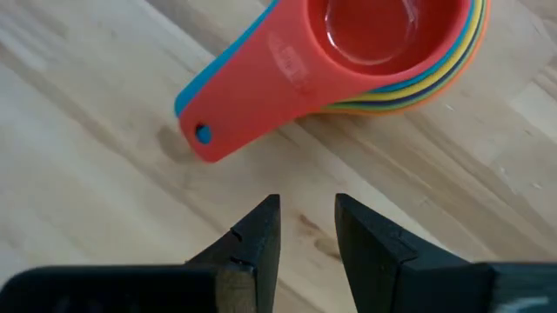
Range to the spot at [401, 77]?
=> 11 cm or so.
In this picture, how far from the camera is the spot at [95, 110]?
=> Around 20 cm.
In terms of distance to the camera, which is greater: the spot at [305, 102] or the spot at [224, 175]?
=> It would be the spot at [224, 175].
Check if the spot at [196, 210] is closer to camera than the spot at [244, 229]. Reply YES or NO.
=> NO.
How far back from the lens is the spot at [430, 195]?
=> Estimated at 18 cm.
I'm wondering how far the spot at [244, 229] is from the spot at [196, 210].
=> It comes to 14 cm.
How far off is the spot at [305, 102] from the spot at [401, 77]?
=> About 4 cm.
